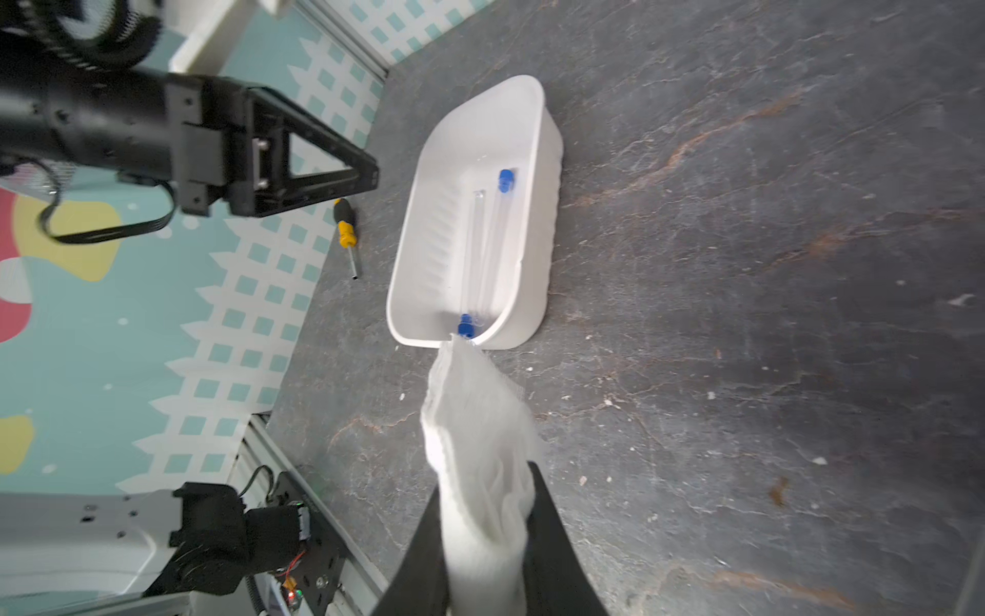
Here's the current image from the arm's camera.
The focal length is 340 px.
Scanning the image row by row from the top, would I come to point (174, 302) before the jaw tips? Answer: yes
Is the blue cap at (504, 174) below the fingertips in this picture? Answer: no
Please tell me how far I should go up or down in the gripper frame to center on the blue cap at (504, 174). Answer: up 3.2 cm
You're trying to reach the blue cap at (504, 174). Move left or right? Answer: right
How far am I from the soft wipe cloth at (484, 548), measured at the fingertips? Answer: 3.3 cm
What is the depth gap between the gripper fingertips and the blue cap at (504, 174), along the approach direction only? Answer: 33.5 cm
